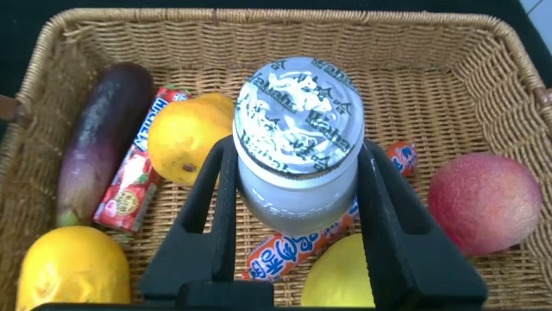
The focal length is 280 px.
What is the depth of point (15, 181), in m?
0.179
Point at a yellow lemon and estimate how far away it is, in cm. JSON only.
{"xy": [75, 263], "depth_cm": 16.6}
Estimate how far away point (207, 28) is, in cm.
24.0
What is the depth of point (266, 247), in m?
0.195
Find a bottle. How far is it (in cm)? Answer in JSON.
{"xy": [297, 129], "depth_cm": 8.3}
